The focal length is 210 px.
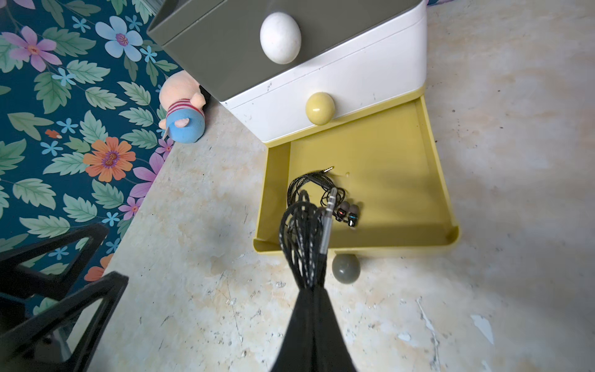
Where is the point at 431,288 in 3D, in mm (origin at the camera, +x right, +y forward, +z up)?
(117, 196, -94)

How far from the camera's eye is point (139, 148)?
1.905ft

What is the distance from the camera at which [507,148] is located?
0.700 feet

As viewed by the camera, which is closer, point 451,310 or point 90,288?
point 90,288

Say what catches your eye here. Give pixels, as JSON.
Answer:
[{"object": "open mustard-yellow plastic drawer", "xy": [387, 247]}]

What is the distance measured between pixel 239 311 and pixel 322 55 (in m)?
0.296

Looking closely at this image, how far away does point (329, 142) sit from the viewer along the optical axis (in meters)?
0.308

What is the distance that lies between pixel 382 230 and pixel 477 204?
93 millimetres

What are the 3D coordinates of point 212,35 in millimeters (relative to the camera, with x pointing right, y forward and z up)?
(-71, 156, 102)

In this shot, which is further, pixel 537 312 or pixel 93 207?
pixel 93 207

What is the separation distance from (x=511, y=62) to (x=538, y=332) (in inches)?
10.35

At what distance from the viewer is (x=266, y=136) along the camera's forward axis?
25.6 centimetres

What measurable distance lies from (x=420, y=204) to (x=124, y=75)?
0.724 meters

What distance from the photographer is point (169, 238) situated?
16.09 inches

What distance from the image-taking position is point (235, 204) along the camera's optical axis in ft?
1.176

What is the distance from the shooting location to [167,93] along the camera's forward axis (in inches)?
18.98

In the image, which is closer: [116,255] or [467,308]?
[467,308]

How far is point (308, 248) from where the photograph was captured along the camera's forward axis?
0.325ft
